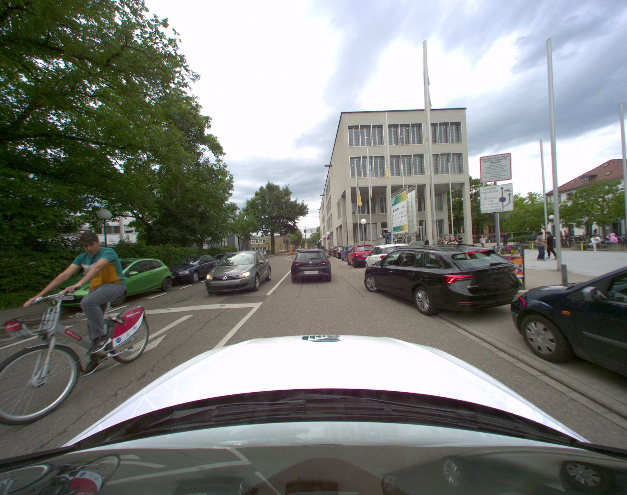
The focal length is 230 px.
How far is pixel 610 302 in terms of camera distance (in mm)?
2254

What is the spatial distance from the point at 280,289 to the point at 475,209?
229ft

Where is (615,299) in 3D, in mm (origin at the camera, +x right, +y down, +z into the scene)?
(2842, 508, 2242)

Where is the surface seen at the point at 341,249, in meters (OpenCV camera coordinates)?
(2.63, 0.40, 26.52)

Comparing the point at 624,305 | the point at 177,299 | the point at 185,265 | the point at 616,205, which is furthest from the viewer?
the point at 616,205

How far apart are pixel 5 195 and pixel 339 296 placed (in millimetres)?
11011

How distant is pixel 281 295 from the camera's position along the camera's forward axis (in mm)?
7170

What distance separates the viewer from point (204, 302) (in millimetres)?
6720

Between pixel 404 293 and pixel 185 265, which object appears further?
pixel 185 265

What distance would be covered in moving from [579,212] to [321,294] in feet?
99.5

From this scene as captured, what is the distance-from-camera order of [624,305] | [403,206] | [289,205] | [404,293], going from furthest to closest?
[289,205]
[403,206]
[404,293]
[624,305]

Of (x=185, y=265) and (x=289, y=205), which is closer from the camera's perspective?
(x=185, y=265)

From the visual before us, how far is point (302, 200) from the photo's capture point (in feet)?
191

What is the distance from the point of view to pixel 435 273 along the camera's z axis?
4788 millimetres

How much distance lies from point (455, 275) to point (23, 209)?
14061mm

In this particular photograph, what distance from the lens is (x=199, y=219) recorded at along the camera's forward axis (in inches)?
770

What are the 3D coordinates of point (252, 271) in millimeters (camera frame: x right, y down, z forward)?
(-2270, 868, 8154)

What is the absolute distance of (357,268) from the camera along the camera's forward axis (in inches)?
583

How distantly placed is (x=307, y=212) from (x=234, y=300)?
57.4 metres

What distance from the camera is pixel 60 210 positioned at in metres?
8.76

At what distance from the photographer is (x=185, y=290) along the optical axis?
9282 mm

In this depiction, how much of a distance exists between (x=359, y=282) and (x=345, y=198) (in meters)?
28.7

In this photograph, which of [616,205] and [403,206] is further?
[616,205]
